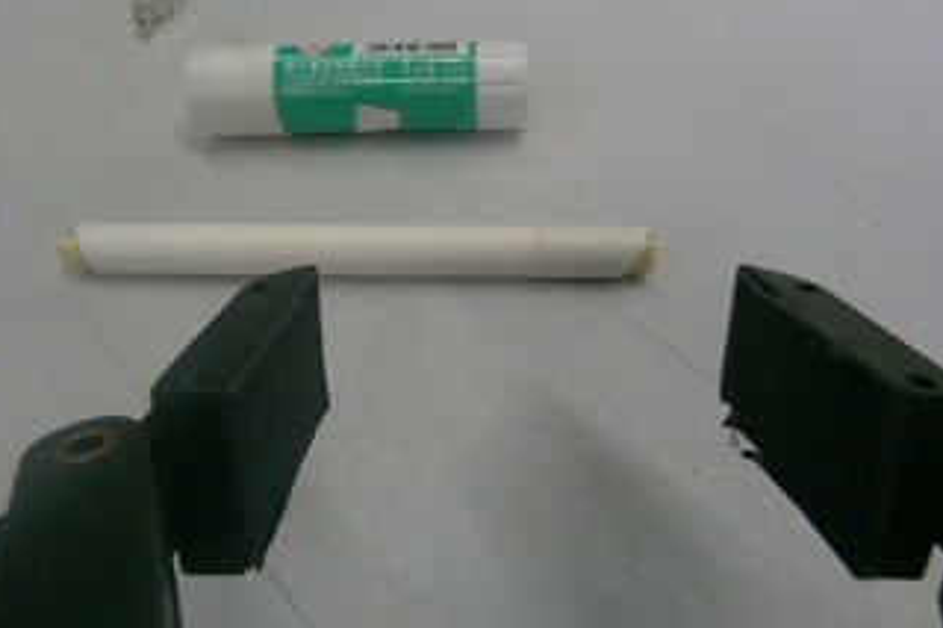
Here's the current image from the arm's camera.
Judging true size, the larger of the green-and-white glue stick and the white marker is the white marker.
The true width of the green-and-white glue stick is 2.4 centimetres.
The real-world width of the white marker is close to 1.3 centimetres.
The segment joining the white marker at (358, 249) and the green-and-white glue stick at (358, 86) has a length of 5.1 centimetres.
The range from the camera to the green-and-white glue stick is 18.0 centimetres.
